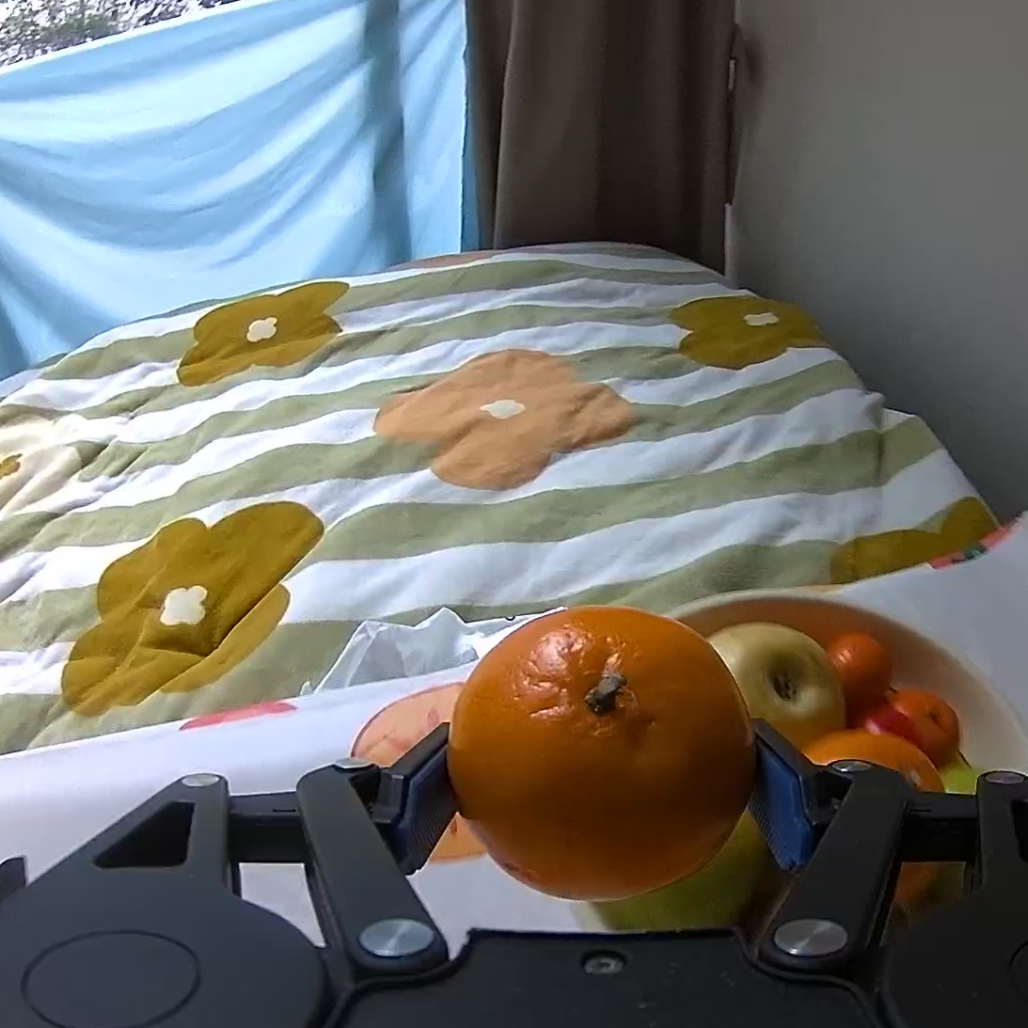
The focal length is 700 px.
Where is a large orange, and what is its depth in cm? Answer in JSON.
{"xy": [603, 758], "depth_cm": 11.1}
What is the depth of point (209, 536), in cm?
62.6
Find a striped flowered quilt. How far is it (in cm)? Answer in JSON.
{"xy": [164, 521], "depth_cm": 65.2}
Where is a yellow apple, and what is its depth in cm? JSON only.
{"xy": [785, 678], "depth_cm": 23.5}
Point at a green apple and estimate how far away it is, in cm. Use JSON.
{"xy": [718, 894], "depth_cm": 19.9}
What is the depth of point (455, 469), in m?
0.711
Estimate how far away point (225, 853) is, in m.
0.075
